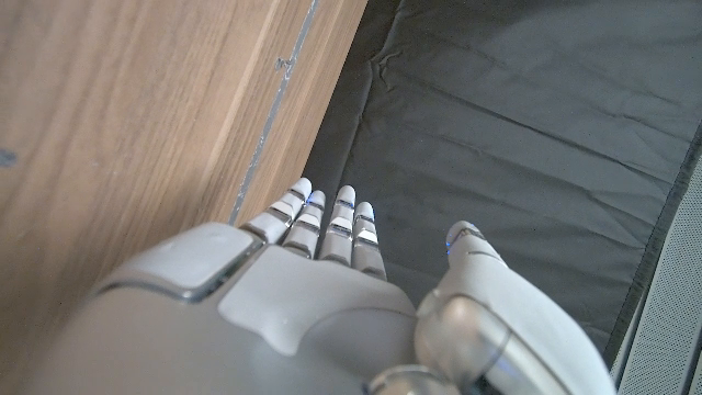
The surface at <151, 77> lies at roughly 13 cm from the camera.
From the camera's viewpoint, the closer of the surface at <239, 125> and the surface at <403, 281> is the surface at <239, 125>.
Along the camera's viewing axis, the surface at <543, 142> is 55 cm out.
